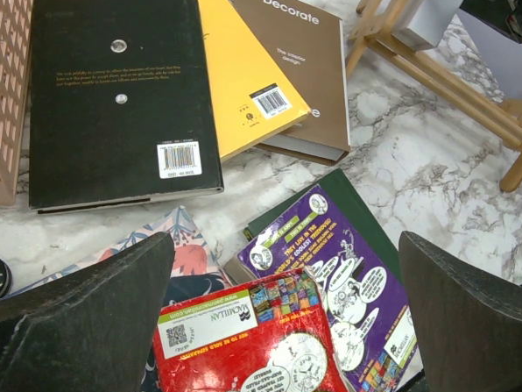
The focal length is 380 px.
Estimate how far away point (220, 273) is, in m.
0.302
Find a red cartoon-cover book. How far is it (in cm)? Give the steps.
Pixel: (243, 347)
Endpoints: (159, 379), (329, 331)
Apparent size = sqrt((329 - 159)^2 + (379 - 331)^2) = 177 px
True size: about 12.7 cm
Distance from the camera = focal length * true size / apparent size = 380 * 12.7 / 177 = 27.3 cm
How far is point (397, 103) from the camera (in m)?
0.593
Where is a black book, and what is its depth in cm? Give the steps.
Pixel: (123, 146)
Endpoints: (31, 104), (210, 102)
Apparent size = sqrt((210 - 31)^2 + (104 - 102)^2) = 179 px
True size: about 14.9 cm
Distance from the camera = focal length * true size / apparent size = 380 * 14.9 / 179 = 31.6 cm
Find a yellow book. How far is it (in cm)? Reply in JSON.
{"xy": [259, 106], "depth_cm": 38.2}
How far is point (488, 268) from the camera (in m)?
0.547
